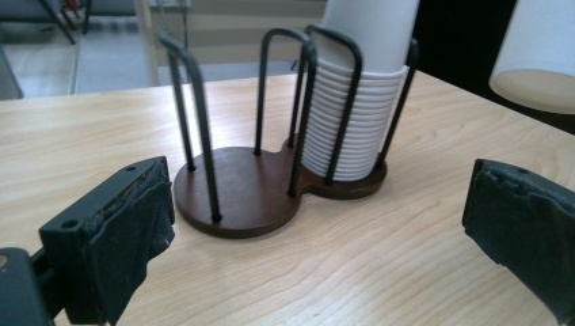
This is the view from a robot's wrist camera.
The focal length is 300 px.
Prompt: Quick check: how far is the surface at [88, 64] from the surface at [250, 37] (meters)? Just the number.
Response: 1.47

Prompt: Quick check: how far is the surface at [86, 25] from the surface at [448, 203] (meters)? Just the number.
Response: 3.63

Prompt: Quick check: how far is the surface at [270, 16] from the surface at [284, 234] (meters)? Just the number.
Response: 1.57

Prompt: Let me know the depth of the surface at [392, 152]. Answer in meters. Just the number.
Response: 0.34

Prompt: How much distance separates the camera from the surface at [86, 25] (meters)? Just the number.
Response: 2.86

